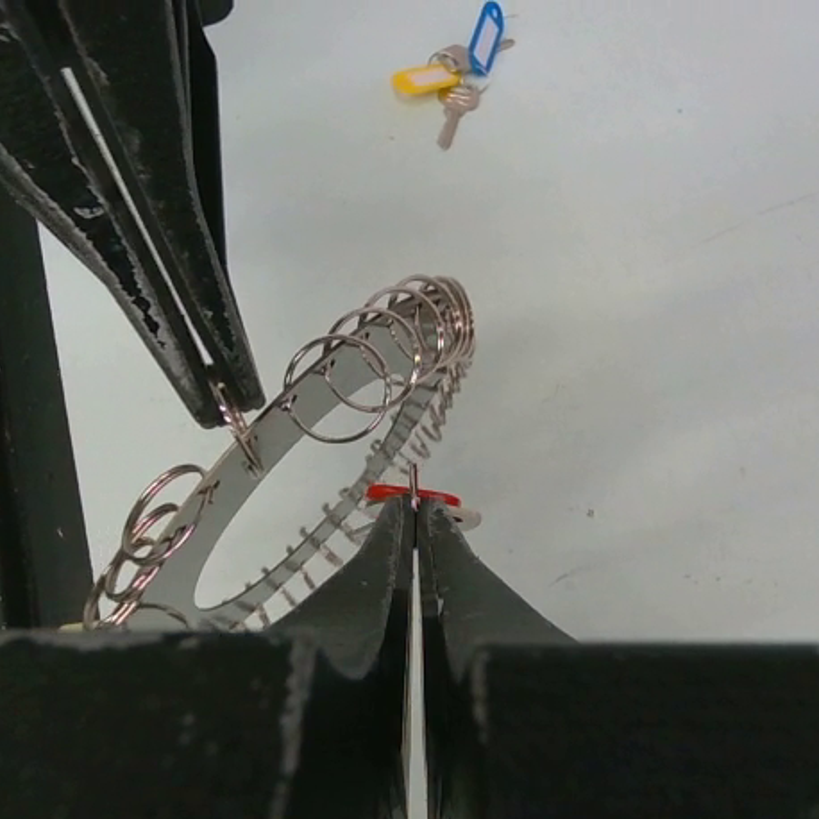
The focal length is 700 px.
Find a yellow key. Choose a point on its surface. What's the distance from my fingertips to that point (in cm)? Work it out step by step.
Where the fingertips would meet: at (417, 512), depth ≈ 14.9 cm
Yellow key: at (424, 79), depth ≈ 43.9 cm
Forward = object depth − fingertip depth = 43.9 − 14.9 = 29.0 cm
Right of the fingertips ≈ 0.2 cm
Down from the fingertips ≈ -24.0 cm
Straight-line distance = √(forward² + right² + down²) = √(29.0² + 0.2² + (-24.0)²) = 37.6 cm
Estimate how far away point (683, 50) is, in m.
0.470
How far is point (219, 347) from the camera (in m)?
0.136
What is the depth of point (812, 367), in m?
0.398
